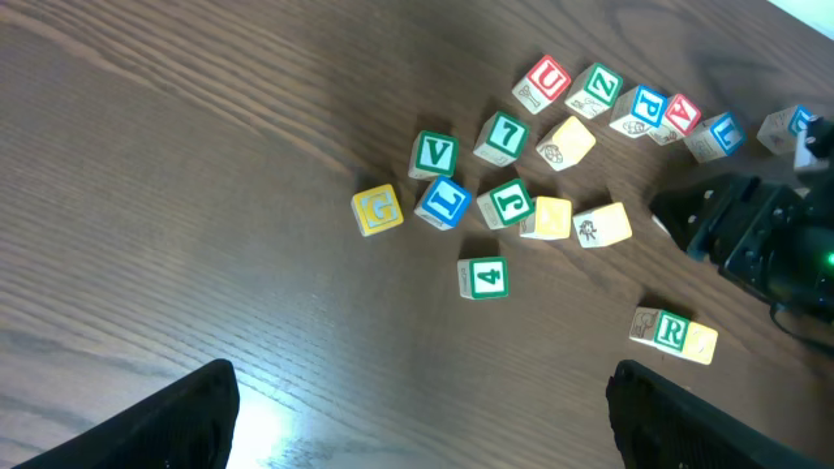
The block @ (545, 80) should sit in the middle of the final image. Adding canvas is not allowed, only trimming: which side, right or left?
Left.
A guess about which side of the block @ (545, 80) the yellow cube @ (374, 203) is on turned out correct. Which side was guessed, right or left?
Left.
